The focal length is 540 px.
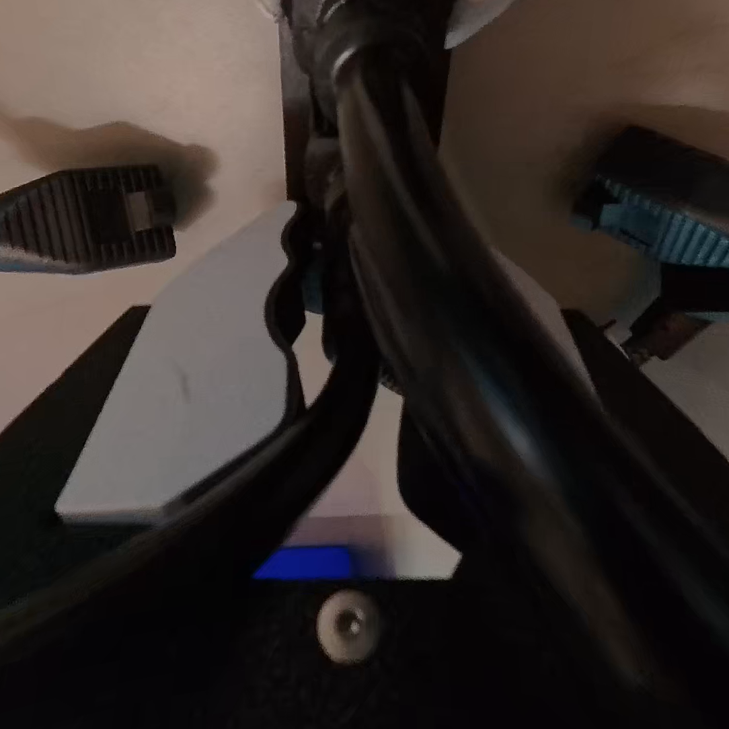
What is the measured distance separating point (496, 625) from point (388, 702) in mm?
12

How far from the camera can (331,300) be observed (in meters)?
0.109

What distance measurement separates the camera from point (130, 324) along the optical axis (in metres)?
0.089

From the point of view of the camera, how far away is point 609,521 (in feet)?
0.219

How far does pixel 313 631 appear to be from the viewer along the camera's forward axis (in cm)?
5.5

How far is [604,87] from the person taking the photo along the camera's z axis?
14.2 centimetres

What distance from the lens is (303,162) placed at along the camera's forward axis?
124 millimetres

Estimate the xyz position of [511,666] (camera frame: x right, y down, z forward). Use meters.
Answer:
(0.013, 0.025, 0.053)

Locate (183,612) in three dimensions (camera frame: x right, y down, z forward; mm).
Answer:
(-17, 22, 56)

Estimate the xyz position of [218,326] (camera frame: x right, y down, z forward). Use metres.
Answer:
(-0.024, -0.007, 0.088)

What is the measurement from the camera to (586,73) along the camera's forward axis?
140 millimetres

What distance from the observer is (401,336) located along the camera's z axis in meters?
0.067

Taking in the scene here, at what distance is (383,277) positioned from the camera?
67mm
